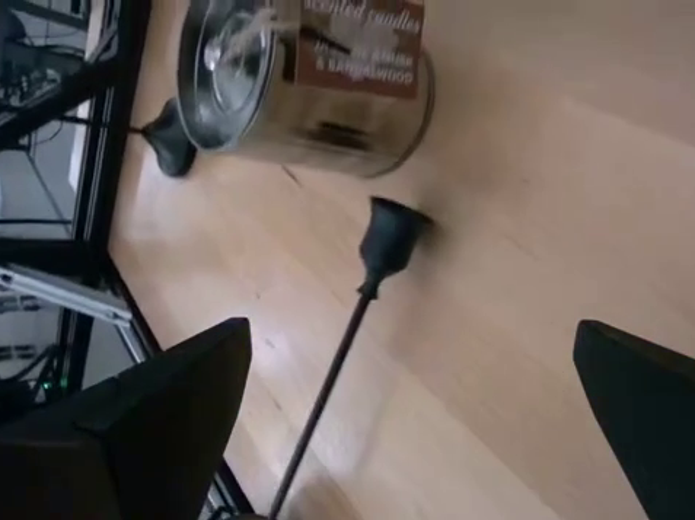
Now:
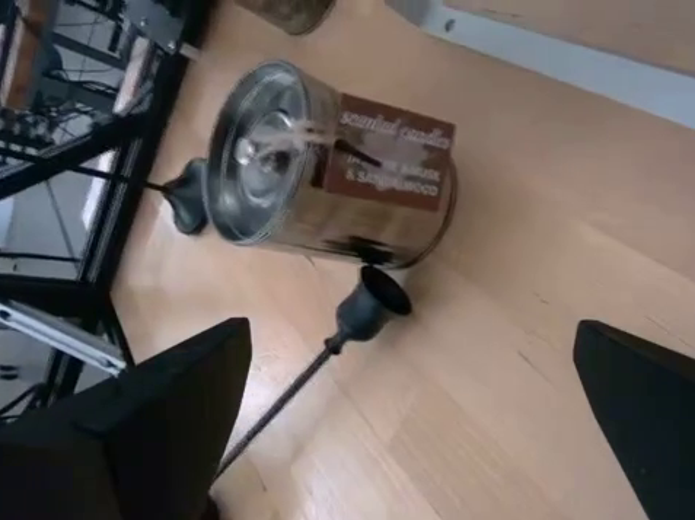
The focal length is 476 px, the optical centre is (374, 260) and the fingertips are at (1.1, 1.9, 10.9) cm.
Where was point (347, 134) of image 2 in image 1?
[312, 18]
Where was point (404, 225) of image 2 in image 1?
[384, 120]
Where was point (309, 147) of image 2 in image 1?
[275, 37]
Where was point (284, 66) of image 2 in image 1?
out of view
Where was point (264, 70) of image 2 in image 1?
out of view
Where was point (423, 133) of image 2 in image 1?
[391, 16]
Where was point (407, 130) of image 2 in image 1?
[374, 13]
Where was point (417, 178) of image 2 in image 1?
[390, 65]
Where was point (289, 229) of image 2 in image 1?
[265, 131]
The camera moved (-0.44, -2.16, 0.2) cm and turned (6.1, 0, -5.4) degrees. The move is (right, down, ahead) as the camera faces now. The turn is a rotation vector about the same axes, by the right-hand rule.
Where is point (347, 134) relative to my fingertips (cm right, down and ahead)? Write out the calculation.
In image 1: (312, 18)
Lens distortion: small
Without the rotation = (312, 18) rotated by (-6.1, 0, 5.4) degrees = (335, 74)
Shift in y = 74 - 134 = -60 px
Pixels from centre = 74 - 260 = -186 px
Depth = (focal length * move down - pixels from centre * move ahead) / shift = (476 * (-2.16) - (-186) * 0.2) / (-60) = (-1028.16 - (-37.2)) / (-60) = -990.96 / (-60) = 16.5 cm
Right of the camera = (x - centre x) * depth / focal length = (347 - 374) * 16.5 / 476 = -0.9 cm
Down from the camera = (y - centre y) * depth / focal length = (134 - 260) * 16.5 / 476 = -4.4 cm
From the fingertips = (right, down, depth) - fingertips = (-0.9, -4.4, 16.5) - (1.1, 1.9, 10.9) = (-2.0, -6.3, 5.6) cm
If I closed now, would that point be between the fingertips? no
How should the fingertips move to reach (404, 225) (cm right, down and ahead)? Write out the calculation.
In image 1: (384, 120)
Lens distortion: small
Without the rotation = (384, 120) rotated by (-6.1, 0, 5.4) degrees = (394, 175)
Shift in y = 175 - 225 = -50 px
Pixels from centre = 175 - 260 = -85 px
Depth = (focal length * move down - pixels from centre * move ahead) / shift = (476 * (-2.16) - (-85) * 0.2) / (-50) = (-1028.16 - (-17)) / (-50) = -1011.16 / (-50) = 20.2 cm
Right of the camera = (x - centre x) * depth / focal length = (404 - 374) * 20.2 / 476 = 1.3 cm
Down from the camera = (y - centre y) * depth / focal length = (225 - 260) * 20.2 / 476 = -1.5 cm
From the fingertips = (right, down, depth) - fingertips = (1.3, -1.5, 20.2) - (1.1, 1.9, 10.9) = (0.2, -3.4, 9.3) cm
If I closed now, would that point be between the fingertips? no
